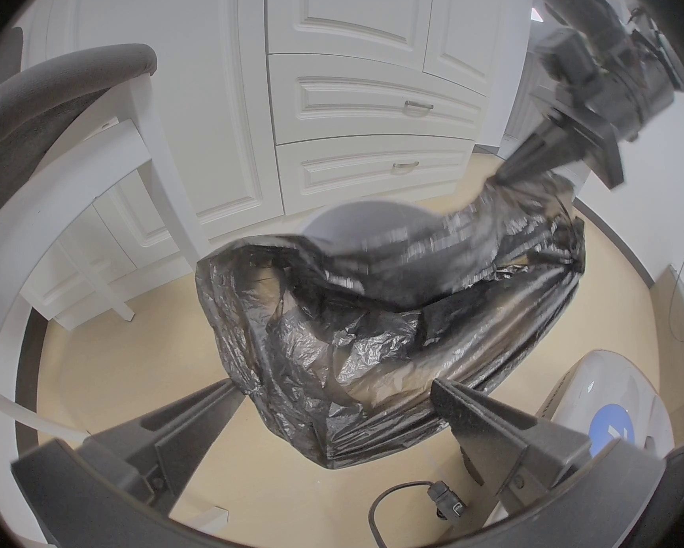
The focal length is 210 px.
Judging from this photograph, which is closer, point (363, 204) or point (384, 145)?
point (363, 204)

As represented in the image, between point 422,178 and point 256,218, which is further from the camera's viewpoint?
point 422,178

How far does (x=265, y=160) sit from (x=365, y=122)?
0.847 ft

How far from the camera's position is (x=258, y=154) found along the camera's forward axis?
0.374 metres

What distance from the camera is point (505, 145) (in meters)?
1.730

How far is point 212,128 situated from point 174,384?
1.608ft

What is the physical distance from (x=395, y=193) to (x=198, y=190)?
0.590 metres

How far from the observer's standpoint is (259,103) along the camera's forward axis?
30.3 centimetres

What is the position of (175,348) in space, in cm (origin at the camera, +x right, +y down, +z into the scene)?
(-35.4, 15.6, 34.3)

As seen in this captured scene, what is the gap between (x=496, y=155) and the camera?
1794mm

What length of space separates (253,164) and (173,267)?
329 millimetres

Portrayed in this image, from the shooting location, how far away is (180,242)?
178 millimetres

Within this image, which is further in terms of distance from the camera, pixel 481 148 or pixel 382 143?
pixel 481 148

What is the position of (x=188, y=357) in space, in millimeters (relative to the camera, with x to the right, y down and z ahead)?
(-313, 168, 335)

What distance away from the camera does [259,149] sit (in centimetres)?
36.8

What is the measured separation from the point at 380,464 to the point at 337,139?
64.7 centimetres

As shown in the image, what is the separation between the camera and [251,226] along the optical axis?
0.487m

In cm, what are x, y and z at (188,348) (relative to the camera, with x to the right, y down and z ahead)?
(-32.1, 15.3, 34.8)

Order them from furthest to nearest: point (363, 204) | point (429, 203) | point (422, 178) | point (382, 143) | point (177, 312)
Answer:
point (429, 203), point (422, 178), point (382, 143), point (177, 312), point (363, 204)

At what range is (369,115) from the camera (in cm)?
42.3

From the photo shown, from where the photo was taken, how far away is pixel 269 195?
17.90 inches

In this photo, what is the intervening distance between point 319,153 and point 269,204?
17.1 centimetres

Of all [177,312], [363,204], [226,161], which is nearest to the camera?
[363,204]
